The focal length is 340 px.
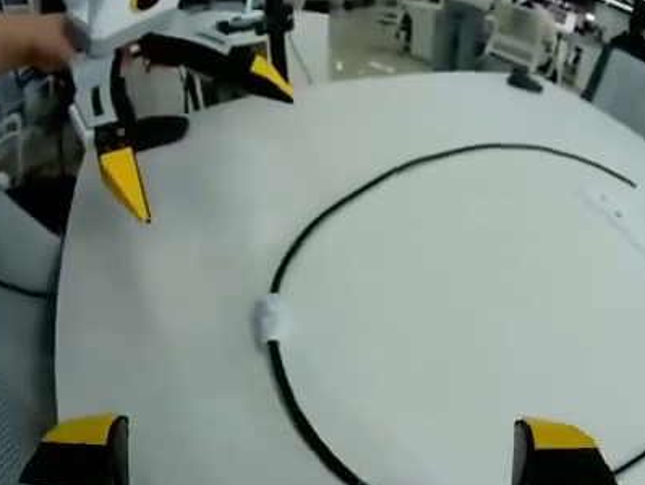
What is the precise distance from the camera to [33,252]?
251 millimetres

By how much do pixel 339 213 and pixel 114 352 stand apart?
224mm

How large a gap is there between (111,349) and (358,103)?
0.495 meters

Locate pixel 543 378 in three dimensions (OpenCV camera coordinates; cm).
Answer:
(15.3, 9.1, 18.6)

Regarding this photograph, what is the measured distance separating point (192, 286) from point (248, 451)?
13.5 cm

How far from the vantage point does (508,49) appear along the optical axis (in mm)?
2315

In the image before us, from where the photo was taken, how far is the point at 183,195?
1.116 feet

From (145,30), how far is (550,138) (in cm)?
59.2

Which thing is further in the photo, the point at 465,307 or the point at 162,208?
the point at 162,208

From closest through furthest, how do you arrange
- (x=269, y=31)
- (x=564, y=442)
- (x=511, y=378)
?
(x=564, y=442)
(x=511, y=378)
(x=269, y=31)

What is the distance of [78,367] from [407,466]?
22.9 cm

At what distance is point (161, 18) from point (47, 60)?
0.107 metres

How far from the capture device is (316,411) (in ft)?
0.593

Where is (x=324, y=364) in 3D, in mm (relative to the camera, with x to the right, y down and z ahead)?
(2, 75, 203)

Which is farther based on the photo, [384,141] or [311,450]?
[384,141]

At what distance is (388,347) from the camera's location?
0.693 ft

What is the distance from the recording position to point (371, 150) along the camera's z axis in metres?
0.405

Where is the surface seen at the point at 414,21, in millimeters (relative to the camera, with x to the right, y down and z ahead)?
(1159, -2734, 3506)

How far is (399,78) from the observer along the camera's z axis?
65.0 centimetres

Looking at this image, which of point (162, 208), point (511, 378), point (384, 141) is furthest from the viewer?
point (384, 141)

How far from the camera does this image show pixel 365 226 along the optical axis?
0.985 ft

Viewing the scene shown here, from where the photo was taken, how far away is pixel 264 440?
0.166 metres

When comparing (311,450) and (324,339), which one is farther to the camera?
(324,339)
